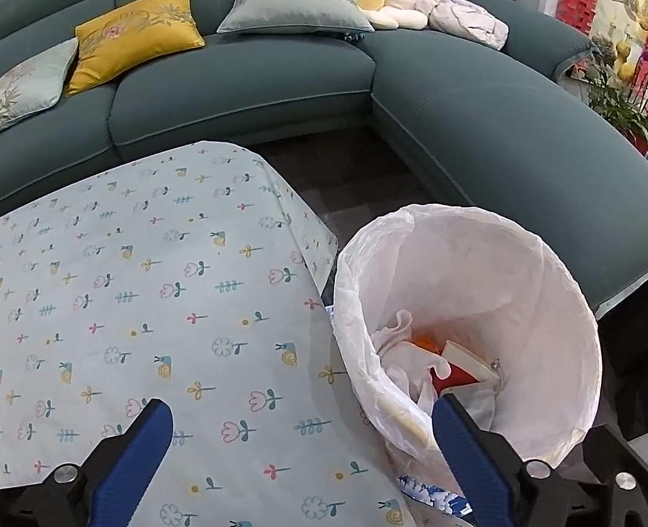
At what distance from the camera does the spot at column 363, row 452 appear? Tell me briefly.
Somewhere near 20.7 cm.
Tell me the distance from the viewpoint to the flowered tablecloth at column 128, row 300. Tell me briefly.
Approximately 27.6 cm.
How far is the flowered tablecloth at column 128, row 300 located from the spot at column 482, row 99? Tell me briefly.
About 75.2 cm, straight-line.
How far into the scene is the spot at column 364, row 383, counting from the camera? Tell me briefly.
20.6 cm, roughly.
Relative to the camera, is the spot at column 482, row 99 nearer than the spot at column 477, row 489? Reply YES or NO.
NO
distance camera the spot at column 532, row 50
Tell me briefly.
Depth: 100.5 cm.
